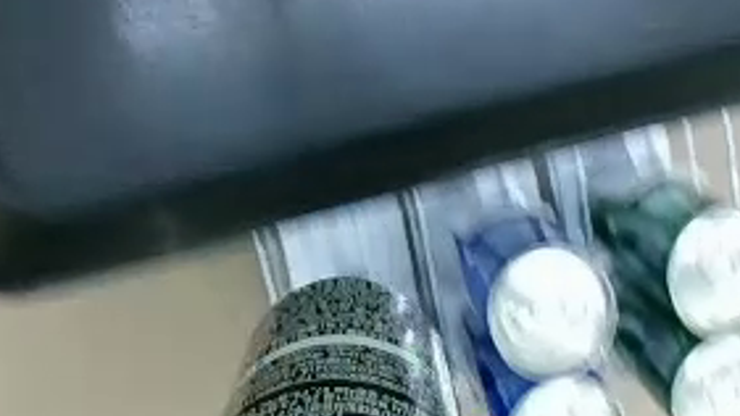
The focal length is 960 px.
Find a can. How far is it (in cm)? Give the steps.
Position in the image: (546, 304)
Edge pixels: (472, 308), (606, 279)
Apparent span = √((606 - 472)² + (308 - 279)²) = 137 px
Real span ≈ 5.5 cm
Distance from the camera = focal length × real span / apparent span = 960 × 5.5 / 137 = 38.5 cm
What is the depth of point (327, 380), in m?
0.164
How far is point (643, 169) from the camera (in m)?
0.480
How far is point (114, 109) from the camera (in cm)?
32.1
